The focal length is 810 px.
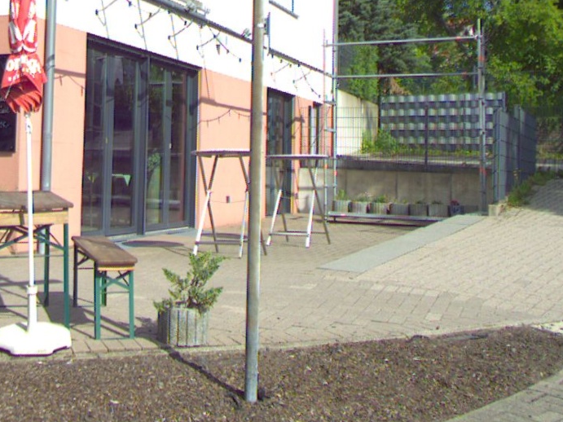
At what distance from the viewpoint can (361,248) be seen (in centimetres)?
1021

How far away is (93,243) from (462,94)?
57.0 feet

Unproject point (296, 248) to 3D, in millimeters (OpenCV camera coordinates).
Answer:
(140, 413, 9863)

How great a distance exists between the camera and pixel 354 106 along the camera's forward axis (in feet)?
73.8

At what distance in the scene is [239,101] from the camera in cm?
1424

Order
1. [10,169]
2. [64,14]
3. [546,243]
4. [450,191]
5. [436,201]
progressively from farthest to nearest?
[450,191]
[436,201]
[546,243]
[64,14]
[10,169]

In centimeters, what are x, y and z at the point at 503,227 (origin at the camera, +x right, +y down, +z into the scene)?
(249, 15, 1056)

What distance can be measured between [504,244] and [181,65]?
5316mm

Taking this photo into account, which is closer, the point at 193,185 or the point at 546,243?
the point at 546,243

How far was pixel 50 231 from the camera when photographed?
872 centimetres

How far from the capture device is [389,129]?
84.2 feet

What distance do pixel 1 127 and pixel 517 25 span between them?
74.7 feet

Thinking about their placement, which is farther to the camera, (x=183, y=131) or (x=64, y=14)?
(x=183, y=131)

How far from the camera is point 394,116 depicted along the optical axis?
85.2 feet

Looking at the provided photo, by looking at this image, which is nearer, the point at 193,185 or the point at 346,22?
the point at 193,185

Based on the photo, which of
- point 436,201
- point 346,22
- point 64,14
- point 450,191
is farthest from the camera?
point 346,22

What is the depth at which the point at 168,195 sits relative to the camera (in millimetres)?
16546

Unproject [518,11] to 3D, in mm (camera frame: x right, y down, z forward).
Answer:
(7082, -5990, 27038)

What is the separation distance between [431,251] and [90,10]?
14.8 ft

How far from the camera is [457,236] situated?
957cm

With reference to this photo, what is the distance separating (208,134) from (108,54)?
313cm

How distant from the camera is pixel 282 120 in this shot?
17593 mm

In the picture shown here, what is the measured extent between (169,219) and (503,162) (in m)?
5.25
